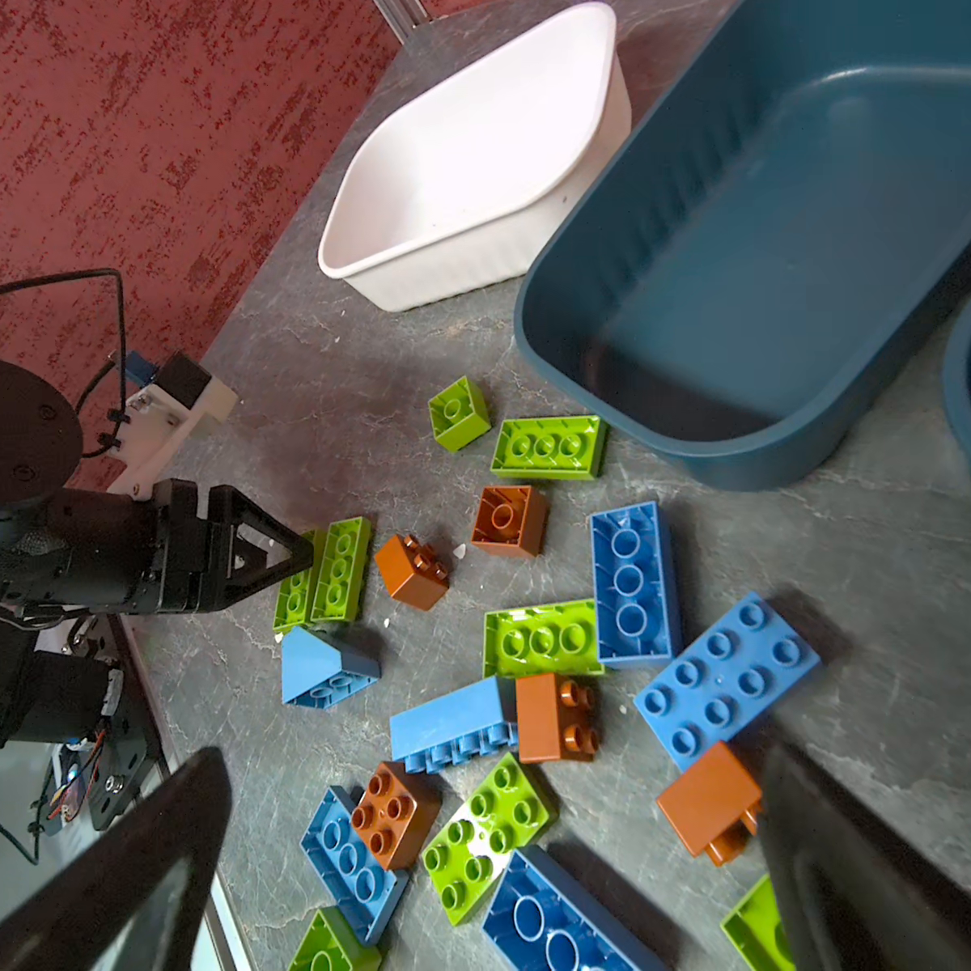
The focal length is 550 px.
For a person facing the camera, which one is on their right, the orange-brown lego at <400, 803> or the orange-brown brick at <557, 702>?
the orange-brown lego
Which side of the orange-brown lego at <400, 803>, left or right from the camera's view, can a gripper come in from sideways with no risk of bumping the orange-brown brick at <557, 702>?
left
